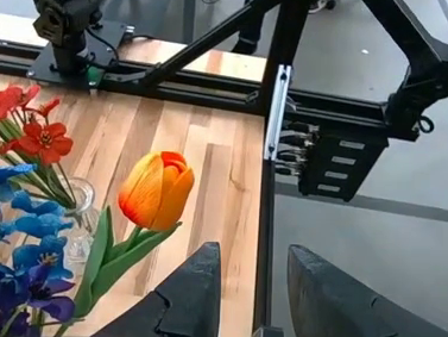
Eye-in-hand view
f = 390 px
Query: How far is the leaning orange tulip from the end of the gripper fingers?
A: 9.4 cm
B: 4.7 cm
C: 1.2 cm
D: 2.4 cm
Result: A: 9.4 cm
